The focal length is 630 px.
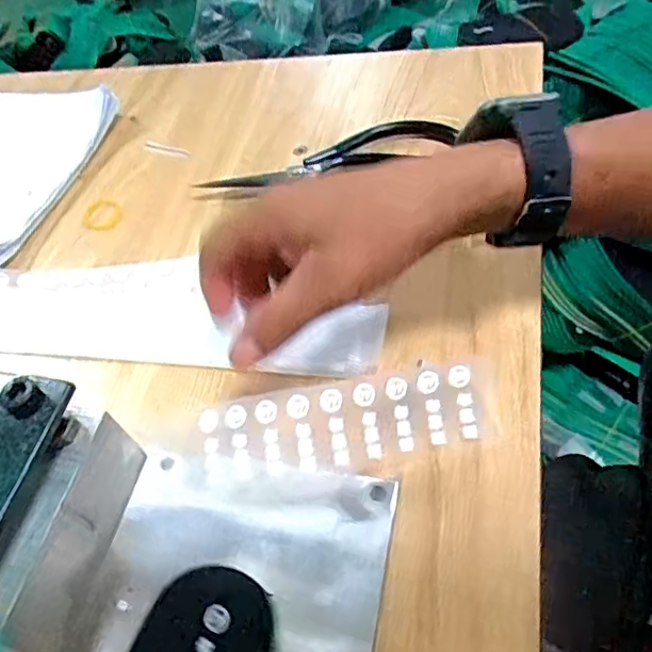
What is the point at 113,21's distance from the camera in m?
2.297

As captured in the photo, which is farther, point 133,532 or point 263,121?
point 263,121

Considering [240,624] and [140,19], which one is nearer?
[240,624]

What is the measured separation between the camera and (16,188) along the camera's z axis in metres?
0.493

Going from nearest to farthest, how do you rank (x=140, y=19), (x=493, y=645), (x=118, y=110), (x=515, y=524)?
(x=493, y=645) < (x=515, y=524) < (x=118, y=110) < (x=140, y=19)

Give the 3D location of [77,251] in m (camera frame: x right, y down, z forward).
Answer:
(-0.184, -0.055, 0.463)

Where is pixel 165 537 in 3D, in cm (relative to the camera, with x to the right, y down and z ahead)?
(-7.8, 10.2, 30.3)

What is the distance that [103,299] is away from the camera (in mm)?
421

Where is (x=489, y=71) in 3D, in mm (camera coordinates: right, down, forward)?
(139, -217, 533)

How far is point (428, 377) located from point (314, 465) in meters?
0.070

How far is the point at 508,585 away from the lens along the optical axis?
267mm

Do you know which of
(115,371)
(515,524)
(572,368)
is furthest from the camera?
(572,368)

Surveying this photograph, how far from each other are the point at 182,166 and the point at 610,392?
705mm

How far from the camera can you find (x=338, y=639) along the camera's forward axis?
26.7cm

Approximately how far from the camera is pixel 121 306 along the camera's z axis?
1.365 ft

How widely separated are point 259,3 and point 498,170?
5.758 ft

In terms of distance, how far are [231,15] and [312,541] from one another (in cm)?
185.8

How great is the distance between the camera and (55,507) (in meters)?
0.208

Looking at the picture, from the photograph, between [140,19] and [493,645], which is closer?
[493,645]

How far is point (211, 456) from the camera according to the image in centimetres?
31.1

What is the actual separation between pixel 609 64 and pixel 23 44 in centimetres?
187.4

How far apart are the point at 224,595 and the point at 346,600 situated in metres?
0.055

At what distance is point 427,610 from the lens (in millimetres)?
263
